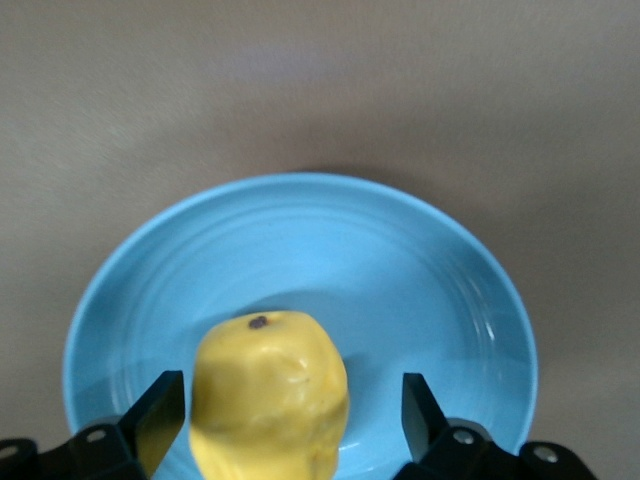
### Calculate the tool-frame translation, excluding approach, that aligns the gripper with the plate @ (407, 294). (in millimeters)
It's 50 mm to the right and 34 mm up in the gripper's frame.

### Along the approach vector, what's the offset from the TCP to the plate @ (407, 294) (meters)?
About 0.017 m along the axis.

